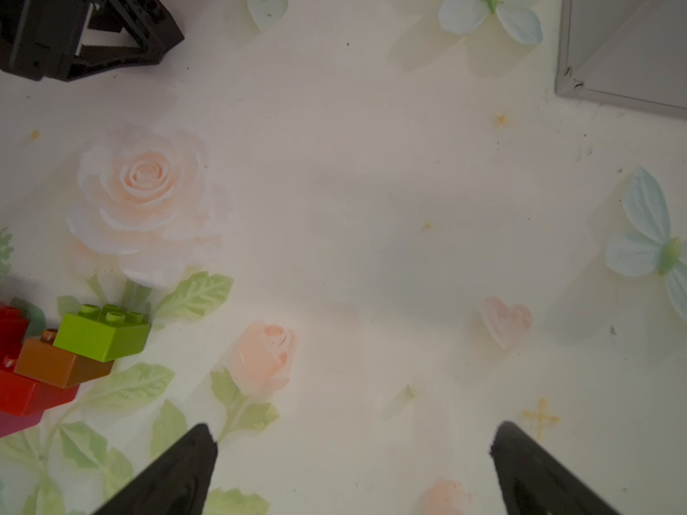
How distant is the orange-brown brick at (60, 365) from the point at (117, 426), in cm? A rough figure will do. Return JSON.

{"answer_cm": 6}

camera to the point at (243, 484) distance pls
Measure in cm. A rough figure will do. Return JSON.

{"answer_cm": 19}

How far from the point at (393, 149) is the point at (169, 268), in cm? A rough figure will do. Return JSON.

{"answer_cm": 19}

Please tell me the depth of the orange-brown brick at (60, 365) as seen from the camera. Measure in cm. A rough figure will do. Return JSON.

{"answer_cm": 17}

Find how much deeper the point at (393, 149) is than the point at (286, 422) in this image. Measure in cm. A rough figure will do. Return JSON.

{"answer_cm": 3}

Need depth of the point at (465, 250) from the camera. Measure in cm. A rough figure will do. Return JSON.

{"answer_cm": 22}

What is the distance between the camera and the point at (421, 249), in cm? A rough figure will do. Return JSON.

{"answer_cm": 22}

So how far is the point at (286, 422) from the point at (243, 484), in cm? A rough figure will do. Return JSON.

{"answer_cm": 5}

